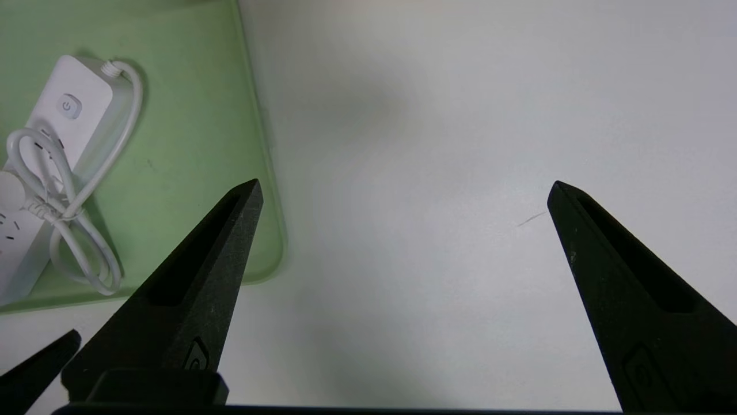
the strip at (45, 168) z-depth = 31 cm.
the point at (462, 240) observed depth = 31 cm.
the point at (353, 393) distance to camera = 34 cm.
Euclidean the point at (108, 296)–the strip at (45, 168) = 12 cm.
